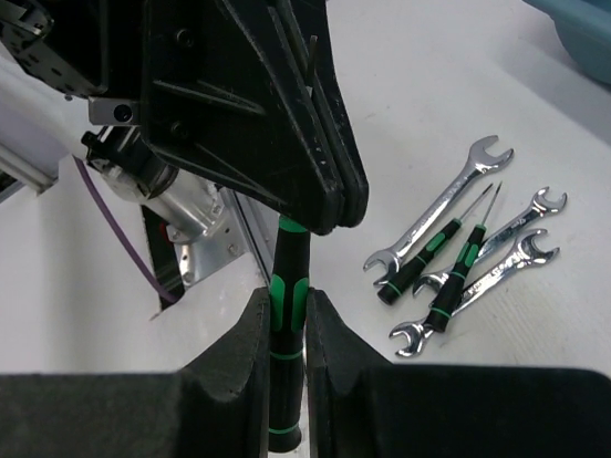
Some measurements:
Q1. Which has more distance from the camera: the surface at (152, 79) or the surface at (433, 106)?
A1. surface at (433, 106)

Q2. distance from camera to the surface at (323, 194) (meters)? Digits only.
A2. 0.115

Q3. How far is the surface at (161, 341) from me, looking through this camera (meters)? Digits only.
A3. 0.460

Q4. What's the range from the camera to the surface at (238, 304) (meters)? Digits only.
A4. 0.438

Q5. How far away from the viewer does the surface at (125, 122) sit (meters)? Digits only.
A5. 0.159

